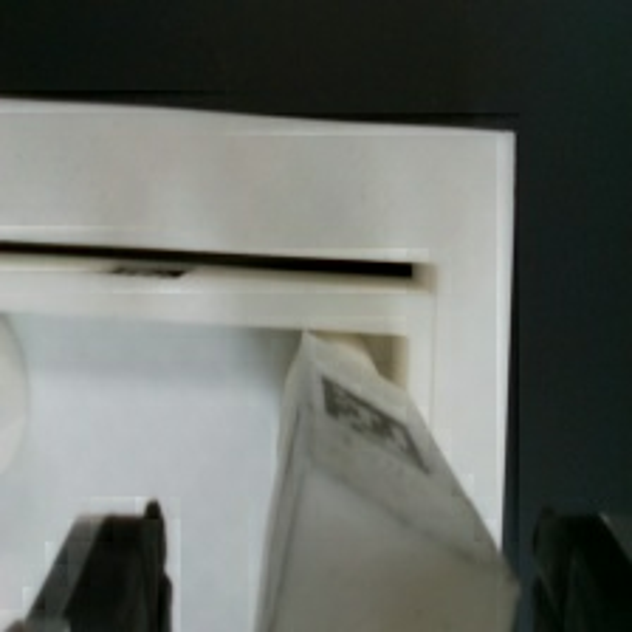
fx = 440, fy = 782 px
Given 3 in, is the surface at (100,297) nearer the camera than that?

nope

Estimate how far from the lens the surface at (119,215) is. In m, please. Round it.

around 0.11 m

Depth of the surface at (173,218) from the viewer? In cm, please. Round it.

around 11 cm

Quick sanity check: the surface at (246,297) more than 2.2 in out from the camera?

yep

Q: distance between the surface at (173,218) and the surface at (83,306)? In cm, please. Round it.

around 3 cm

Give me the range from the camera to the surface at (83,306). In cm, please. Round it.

around 12 cm

